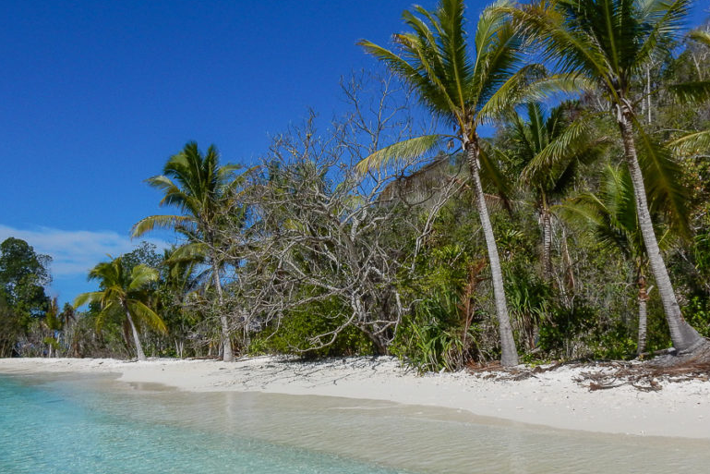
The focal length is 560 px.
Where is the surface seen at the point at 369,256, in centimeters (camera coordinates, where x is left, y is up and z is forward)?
(-35, -46, 1359)

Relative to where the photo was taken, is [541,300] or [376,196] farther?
[376,196]

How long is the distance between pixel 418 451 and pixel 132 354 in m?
25.6

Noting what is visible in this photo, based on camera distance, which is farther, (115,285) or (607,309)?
(115,285)

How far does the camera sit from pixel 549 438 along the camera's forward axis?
670 centimetres

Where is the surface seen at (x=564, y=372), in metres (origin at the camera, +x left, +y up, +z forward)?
(-3.46, -2.24, 9.53)

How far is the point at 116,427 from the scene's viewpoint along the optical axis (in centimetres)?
917

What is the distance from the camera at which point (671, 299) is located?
28.8 feet

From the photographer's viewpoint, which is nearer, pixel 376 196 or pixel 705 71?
pixel 376 196

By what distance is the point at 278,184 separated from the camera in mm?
14781

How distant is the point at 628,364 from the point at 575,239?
9.17m

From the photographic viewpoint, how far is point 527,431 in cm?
711

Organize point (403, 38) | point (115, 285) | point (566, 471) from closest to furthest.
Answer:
1. point (566, 471)
2. point (403, 38)
3. point (115, 285)

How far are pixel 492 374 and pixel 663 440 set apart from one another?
167 inches

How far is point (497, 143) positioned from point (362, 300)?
28.8 ft

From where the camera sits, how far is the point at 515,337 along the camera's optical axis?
12026 millimetres

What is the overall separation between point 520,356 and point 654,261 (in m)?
3.64

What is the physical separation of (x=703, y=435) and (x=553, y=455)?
5.68 ft

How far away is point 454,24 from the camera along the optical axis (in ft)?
35.7

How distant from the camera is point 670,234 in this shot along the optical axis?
33.7 feet

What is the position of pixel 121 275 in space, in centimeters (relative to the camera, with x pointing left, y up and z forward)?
(1034, -171, 2455)

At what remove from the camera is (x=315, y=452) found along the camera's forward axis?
6760 millimetres

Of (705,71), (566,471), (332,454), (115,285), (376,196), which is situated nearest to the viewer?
(566,471)
